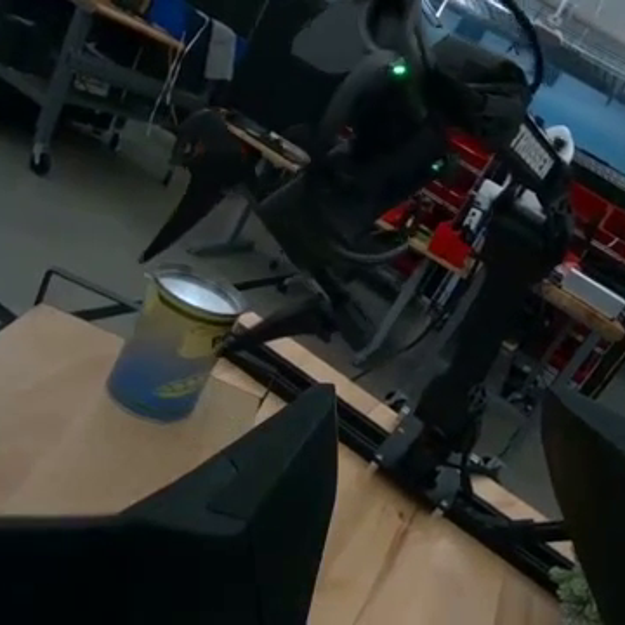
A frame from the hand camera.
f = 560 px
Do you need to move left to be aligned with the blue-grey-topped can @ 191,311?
Yes.
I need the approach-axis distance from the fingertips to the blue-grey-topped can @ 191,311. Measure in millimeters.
267
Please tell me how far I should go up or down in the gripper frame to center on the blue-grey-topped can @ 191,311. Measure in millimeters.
down: 72
